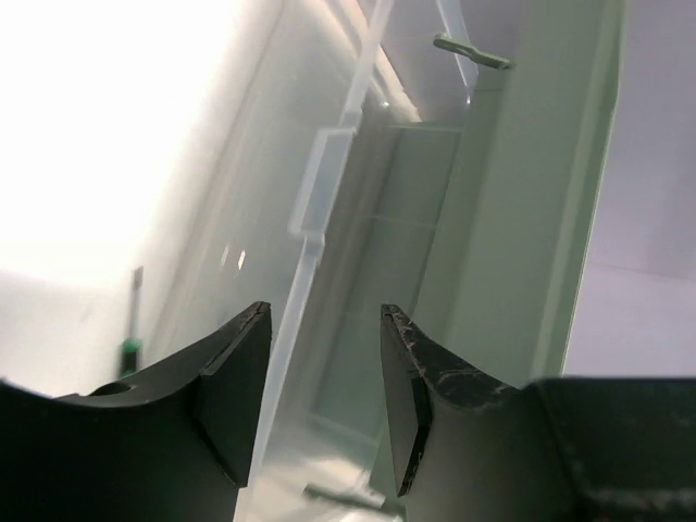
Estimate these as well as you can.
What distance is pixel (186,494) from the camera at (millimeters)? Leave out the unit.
75
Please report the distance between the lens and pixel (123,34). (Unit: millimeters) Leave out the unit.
242
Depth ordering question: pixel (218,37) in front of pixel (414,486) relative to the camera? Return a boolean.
False
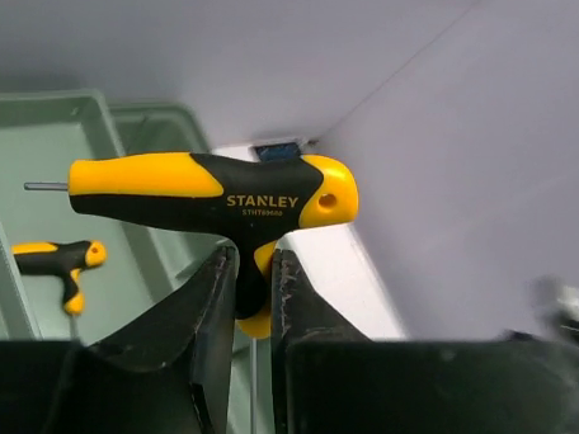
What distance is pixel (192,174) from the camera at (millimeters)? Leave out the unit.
124
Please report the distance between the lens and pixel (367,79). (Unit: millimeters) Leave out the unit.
717
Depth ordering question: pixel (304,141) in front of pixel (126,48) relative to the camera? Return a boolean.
False
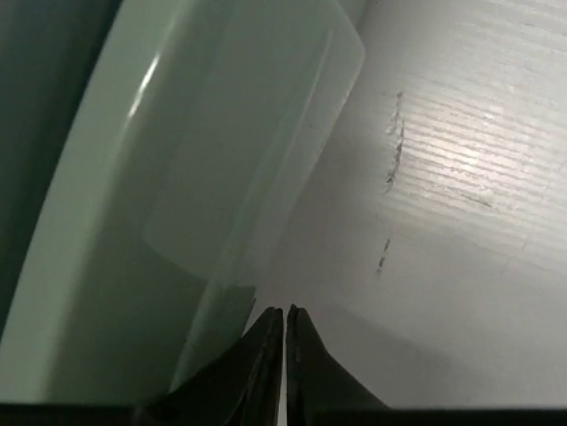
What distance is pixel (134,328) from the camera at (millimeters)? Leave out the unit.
89
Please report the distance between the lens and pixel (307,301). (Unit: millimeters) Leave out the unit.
197
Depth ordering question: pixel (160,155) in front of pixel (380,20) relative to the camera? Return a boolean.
True
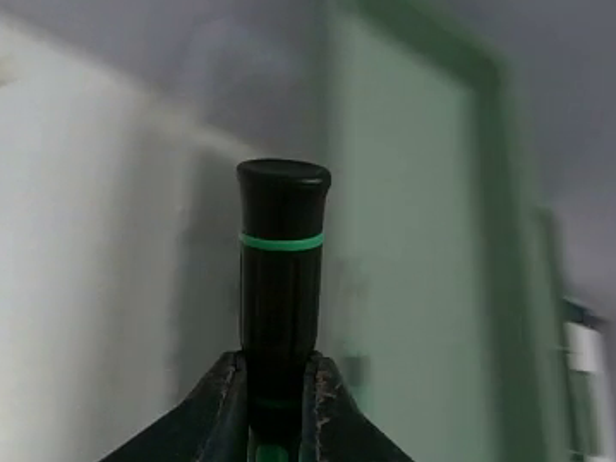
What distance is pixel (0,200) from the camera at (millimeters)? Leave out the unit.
472
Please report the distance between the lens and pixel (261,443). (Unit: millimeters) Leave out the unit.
135
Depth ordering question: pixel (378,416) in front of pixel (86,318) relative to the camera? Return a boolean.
True
